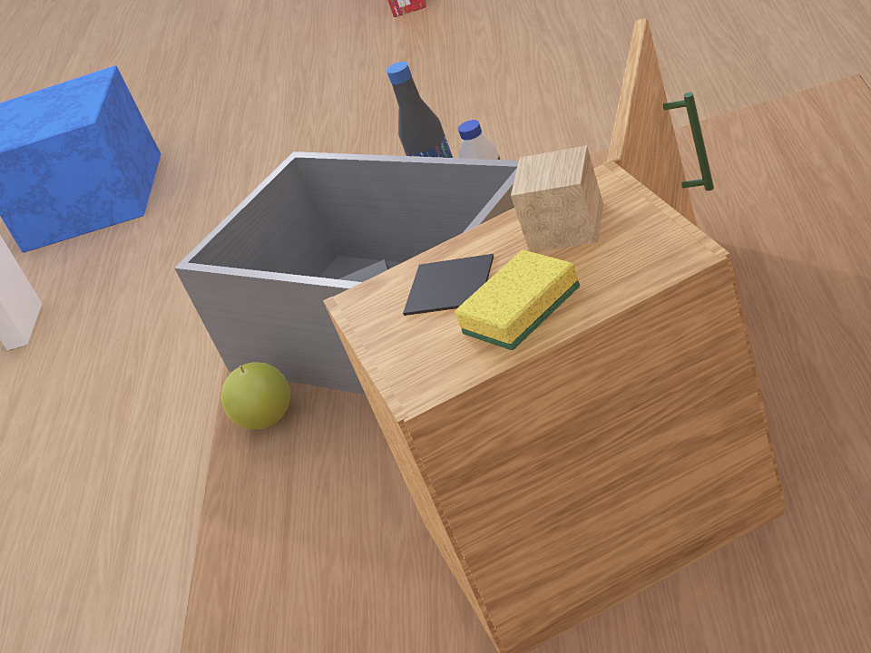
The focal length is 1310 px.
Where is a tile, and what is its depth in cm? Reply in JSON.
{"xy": [446, 284], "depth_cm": 115.2}
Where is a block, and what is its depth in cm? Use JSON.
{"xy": [557, 199], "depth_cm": 111.5}
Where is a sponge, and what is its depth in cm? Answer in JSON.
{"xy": [517, 299], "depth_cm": 106.1}
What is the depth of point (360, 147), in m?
3.520
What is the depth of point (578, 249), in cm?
113.6
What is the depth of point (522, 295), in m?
1.064
